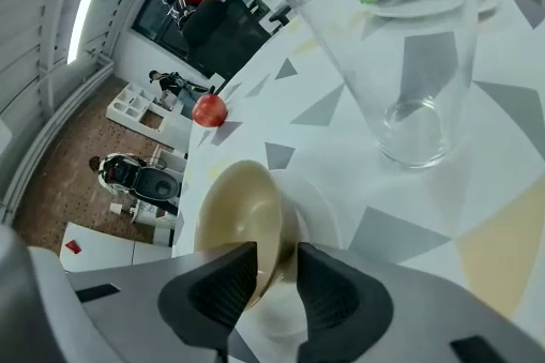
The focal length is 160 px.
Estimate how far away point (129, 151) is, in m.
2.404
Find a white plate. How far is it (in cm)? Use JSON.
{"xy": [321, 206], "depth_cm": 12.9}
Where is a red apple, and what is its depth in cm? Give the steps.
Location: (208, 111)
Endpoints: (203, 125), (218, 96)
Span in the image = √((218 − 203)² + (125 − 96)²) = 33 px
Actual span ≈ 7.2 cm
Depth = focal length × actual span / span in the image = 160 × 7.2 / 33 = 34.9 cm
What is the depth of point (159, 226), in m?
2.150
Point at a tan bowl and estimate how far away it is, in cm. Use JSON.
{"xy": [238, 213], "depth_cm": 15.4}
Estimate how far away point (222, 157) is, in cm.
29.3
